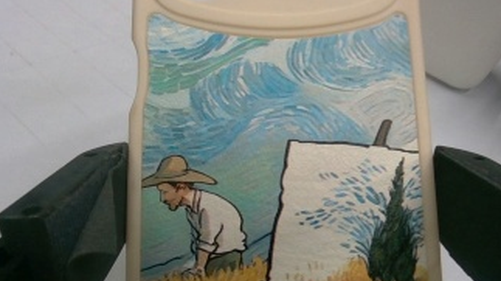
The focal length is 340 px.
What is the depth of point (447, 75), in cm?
28.9
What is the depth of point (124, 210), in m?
0.082
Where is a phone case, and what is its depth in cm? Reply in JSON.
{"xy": [284, 277], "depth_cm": 7.7}
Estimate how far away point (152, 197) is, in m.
0.078
